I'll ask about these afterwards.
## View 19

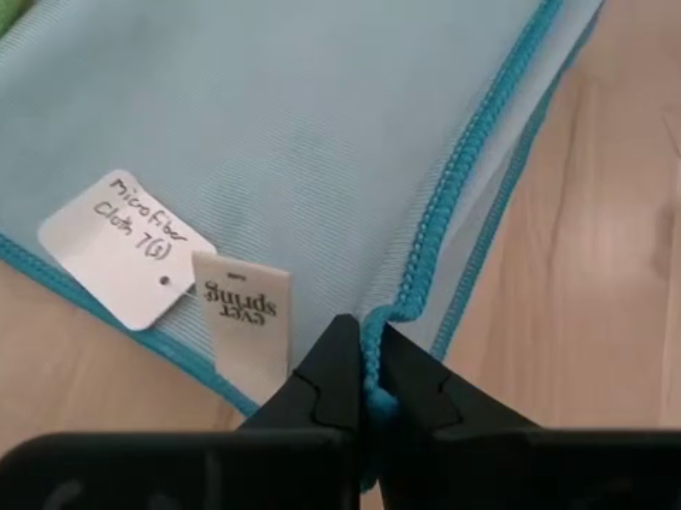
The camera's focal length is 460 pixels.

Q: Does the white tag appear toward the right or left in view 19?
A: left
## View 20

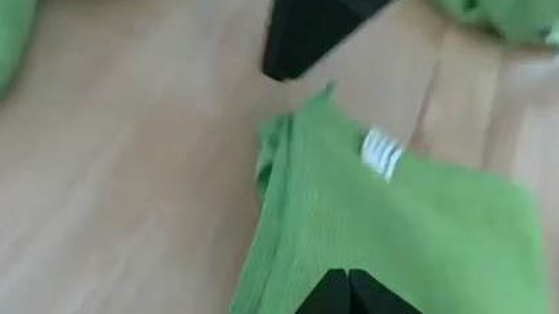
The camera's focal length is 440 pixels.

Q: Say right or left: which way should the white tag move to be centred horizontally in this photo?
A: left
